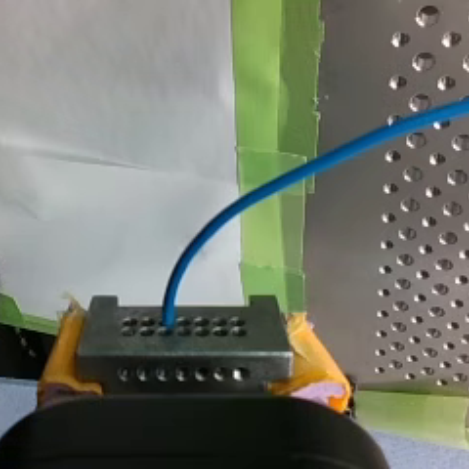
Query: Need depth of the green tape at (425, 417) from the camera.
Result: 16.2 inches
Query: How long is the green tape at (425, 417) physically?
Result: 2.9 inches
